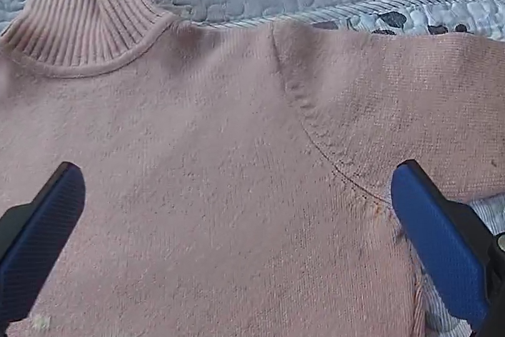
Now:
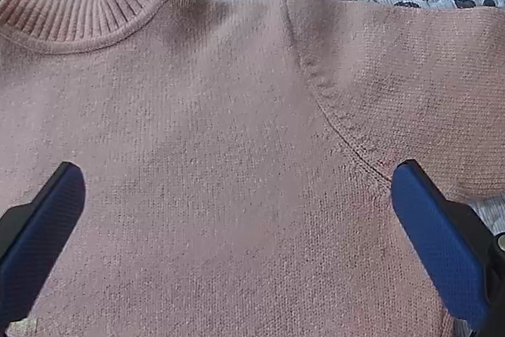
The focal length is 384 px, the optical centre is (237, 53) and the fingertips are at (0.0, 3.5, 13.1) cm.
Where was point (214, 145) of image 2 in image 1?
[209, 160]
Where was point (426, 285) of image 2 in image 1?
[398, 281]
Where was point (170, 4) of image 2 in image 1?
[168, 33]
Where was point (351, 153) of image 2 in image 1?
[330, 166]
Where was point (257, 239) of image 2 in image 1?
[248, 242]
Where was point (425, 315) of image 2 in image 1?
[398, 308]
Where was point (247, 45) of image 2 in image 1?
[238, 70]
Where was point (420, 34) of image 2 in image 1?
[395, 59]
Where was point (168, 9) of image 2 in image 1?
[166, 38]
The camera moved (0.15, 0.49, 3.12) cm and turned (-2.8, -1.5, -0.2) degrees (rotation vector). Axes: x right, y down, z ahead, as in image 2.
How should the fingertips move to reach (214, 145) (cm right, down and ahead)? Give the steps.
In image 1: (209, 160)
Lens distortion: small
Corrected for the turn = (209, 160) rotated by (2.8, 1.5, 0.2) degrees = (219, 140)
Parallax in x = 219 - 214 = 5 px, too small to triangulate
Depth ≈ 23.0 cm
Right of the camera = (x - centre x) * depth / focal length = (214 - 237) * 23.0 / 384 = -1.4 cm
Down from the camera = (y - centre y) * depth / focal length = (145 - 53) * 23.0 / 384 = 5.5 cm
Offset = (right, down, depth) - fingertips = (-1.4, 5.5, 23.0) - (0.0, 3.5, 13.1) = (-1.4, 2.0, 9.9) cm
Would closing now pinch that exact spot? no
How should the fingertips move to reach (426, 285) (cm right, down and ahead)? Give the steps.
In image 1: (398, 281)
Lens distortion: too large to triangulate
Depth ≈ 15.6 cm
Right of the camera ≈ 9.9 cm
Down from the camera ≈ 12.1 cm
Offset = (right, down, depth) - fingertips = (9.9, 12.1, 15.6) - (0.0, 3.5, 13.1) = (9.9, 8.6, 2.5) cm
Would closing now pinch that exact spot? no
